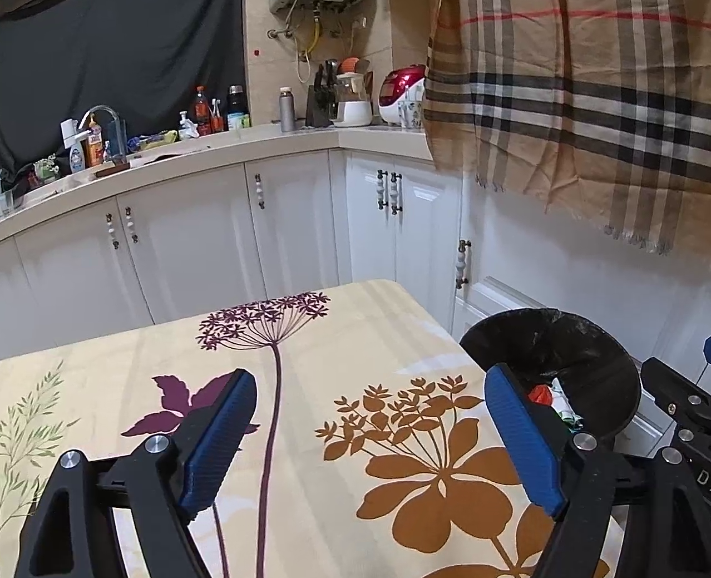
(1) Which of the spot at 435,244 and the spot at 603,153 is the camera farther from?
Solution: the spot at 435,244
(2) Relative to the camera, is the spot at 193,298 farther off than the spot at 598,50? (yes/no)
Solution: yes
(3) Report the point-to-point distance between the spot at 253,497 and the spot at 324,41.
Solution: 179.0 cm
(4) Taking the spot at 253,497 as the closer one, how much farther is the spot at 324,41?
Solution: 115.2 cm
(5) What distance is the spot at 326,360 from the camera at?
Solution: 33.5 cm
